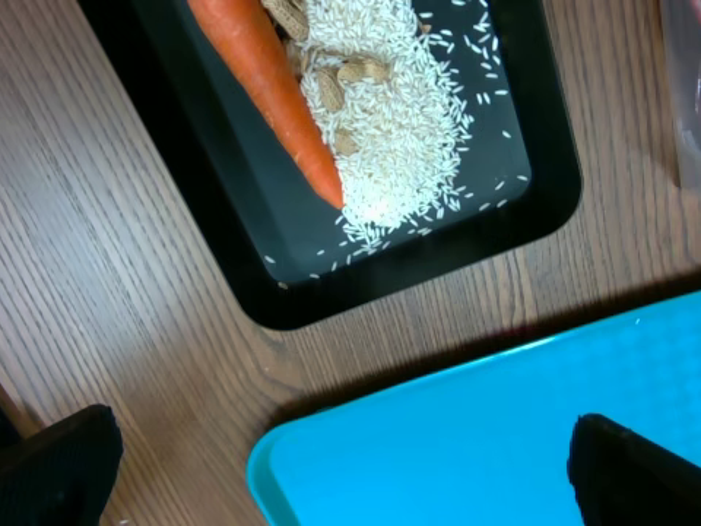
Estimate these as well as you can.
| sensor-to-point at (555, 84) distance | 8.7 inches. |
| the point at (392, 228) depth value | 11.0 inches. |
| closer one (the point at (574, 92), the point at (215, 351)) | The point at (574, 92). |
